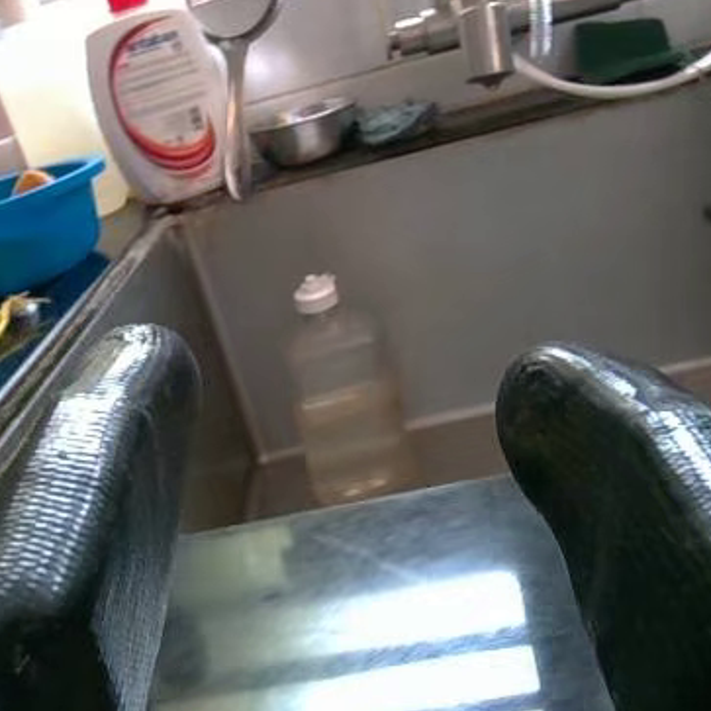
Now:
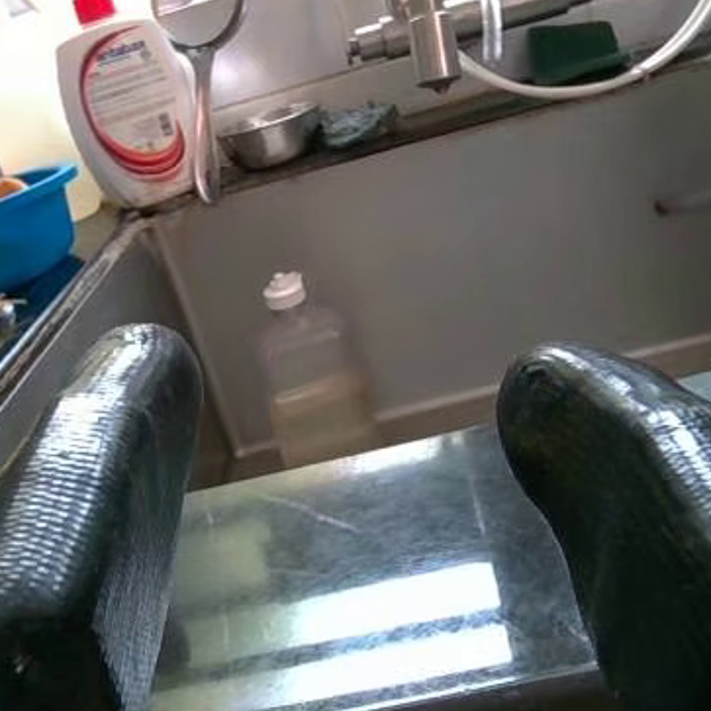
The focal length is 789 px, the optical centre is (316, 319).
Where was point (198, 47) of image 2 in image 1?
[232, 39]
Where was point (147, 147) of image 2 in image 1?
[177, 142]
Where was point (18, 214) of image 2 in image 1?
[43, 208]
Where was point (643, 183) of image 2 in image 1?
[694, 188]
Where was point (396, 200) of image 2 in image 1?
[434, 201]
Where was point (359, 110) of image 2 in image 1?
[397, 107]
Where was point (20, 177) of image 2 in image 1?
[45, 170]
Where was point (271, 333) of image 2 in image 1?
[301, 338]
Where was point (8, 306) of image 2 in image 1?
[32, 305]
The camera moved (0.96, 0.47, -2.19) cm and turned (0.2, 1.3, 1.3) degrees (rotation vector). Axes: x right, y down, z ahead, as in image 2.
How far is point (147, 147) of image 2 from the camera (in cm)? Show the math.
Same point in image 1: (177, 142)
Lens distortion: small
Corrected for the turn = (177, 142) rotated by (-0.2, -1.3, -1.3) degrees = (155, 148)
Shift in x = 155 - 147 = 8 px, too small to triangulate
Estimated depth ~ 59.2 cm
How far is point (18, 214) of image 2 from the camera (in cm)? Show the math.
Same point in image 1: (43, 208)
Lens distortion: small
Corrected for the turn = (43, 208) rotated by (-0.2, -1.3, -1.3) degrees = (20, 216)
Shift in x = 20 - 18 = 2 px, too small to triangulate
Estimated depth ~ 45.8 cm
